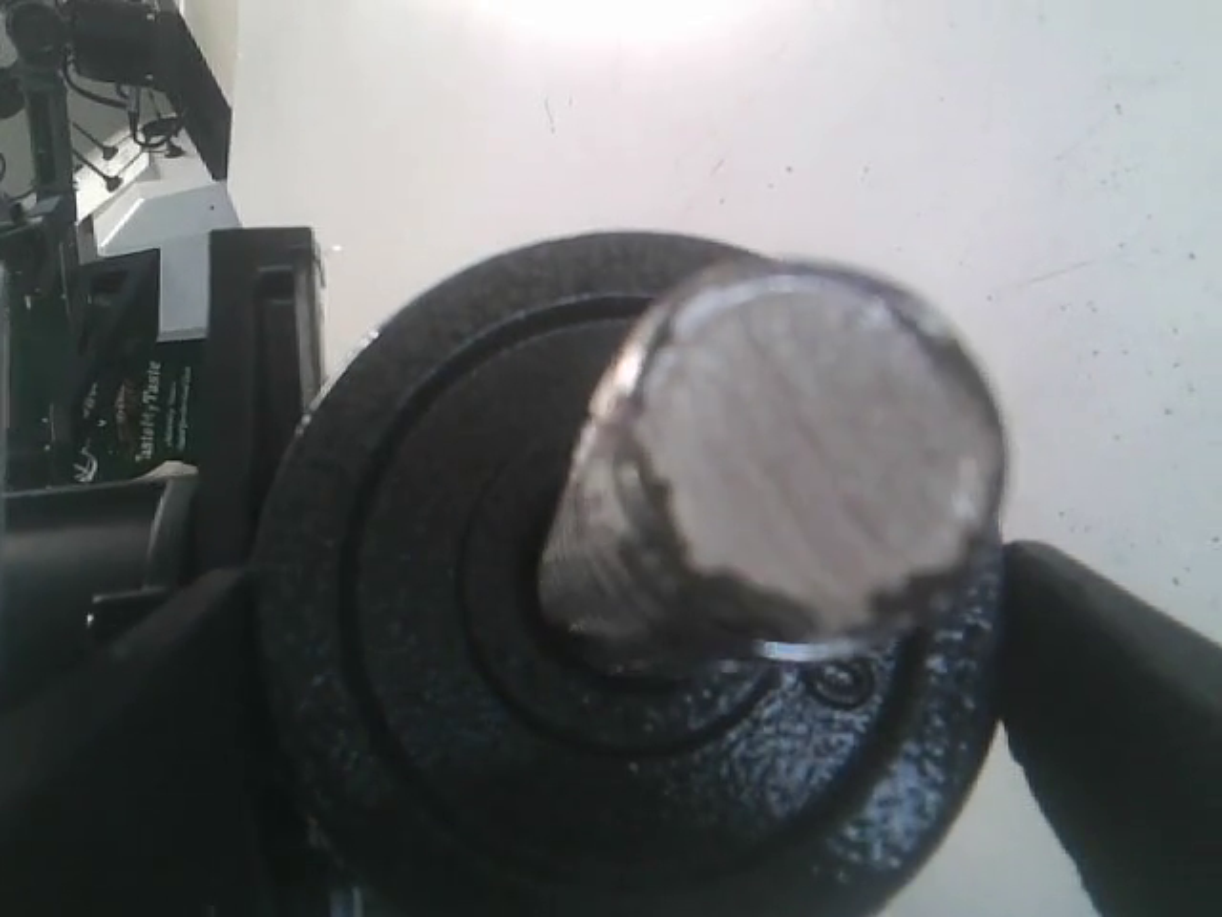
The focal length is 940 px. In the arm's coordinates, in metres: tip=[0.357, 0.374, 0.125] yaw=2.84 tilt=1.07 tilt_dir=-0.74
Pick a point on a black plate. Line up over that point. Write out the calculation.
Black plate: pixel (480, 765)
Going straight down, the gripper lands at: (1128, 603)
Offset right in the picture ~ 0.015 m (as if seen from straight overhead; perspective puts the point's pixel left of the landing spot)
Offset up in the picture ~ -0.004 m
Picture right, in the arm's axes = (cos(yaw), sin(yaw)) = (cos(2.84), sin(2.84)) = (-0.955, 0.297)
Picture up, in the arm's axes = (-sin(yaw), cos(yaw)) = (-0.297, -0.955)
Move = offset right * picture right + offset up * picture up = 0.015 * (-0.955, 0.297) + (-0.004) * (-0.297, -0.955) = (-0.013, 0.008) m
New position = tip + move = (0.357, 0.374) + (-0.013, 0.008) = (0.344, 0.382) m
Distance to move = sqrt((-0.013)**2 + 0.008**2) = 0.015 m
Already lined up (within 0.02 m)? 0.015 < 0.02, so yes
